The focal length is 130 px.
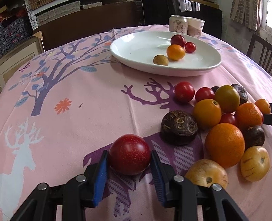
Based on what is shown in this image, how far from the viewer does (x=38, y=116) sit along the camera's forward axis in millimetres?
177

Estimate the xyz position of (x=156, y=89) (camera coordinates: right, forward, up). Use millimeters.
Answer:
(33, 204, 34)

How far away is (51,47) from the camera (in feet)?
2.78

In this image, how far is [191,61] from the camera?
10.36 inches

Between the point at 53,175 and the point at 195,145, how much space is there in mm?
169

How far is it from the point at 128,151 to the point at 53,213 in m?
0.07

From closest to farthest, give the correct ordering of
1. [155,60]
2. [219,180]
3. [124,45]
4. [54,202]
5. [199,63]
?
[54,202]
[219,180]
[155,60]
[199,63]
[124,45]

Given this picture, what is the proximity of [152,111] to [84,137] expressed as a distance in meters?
0.09

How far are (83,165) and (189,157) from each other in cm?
11.7

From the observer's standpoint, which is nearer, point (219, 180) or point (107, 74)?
point (219, 180)

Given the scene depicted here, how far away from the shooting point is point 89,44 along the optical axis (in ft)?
1.30

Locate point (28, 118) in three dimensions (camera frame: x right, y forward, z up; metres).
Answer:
(-0.194, 0.177, -0.009)

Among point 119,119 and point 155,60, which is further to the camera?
point 155,60

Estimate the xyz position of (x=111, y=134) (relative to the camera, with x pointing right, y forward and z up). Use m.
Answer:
(-0.029, 0.152, -0.028)

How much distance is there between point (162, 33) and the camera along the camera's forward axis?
35.3 cm

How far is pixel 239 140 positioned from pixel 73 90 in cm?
25.1

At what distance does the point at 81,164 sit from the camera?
127 mm

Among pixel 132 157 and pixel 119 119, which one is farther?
pixel 119 119

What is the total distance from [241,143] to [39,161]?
0.756ft

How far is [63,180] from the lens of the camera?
0.369ft

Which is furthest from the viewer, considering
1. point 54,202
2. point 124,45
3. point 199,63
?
point 124,45

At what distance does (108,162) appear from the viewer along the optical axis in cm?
10.8

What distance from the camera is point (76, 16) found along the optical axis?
30.76 inches
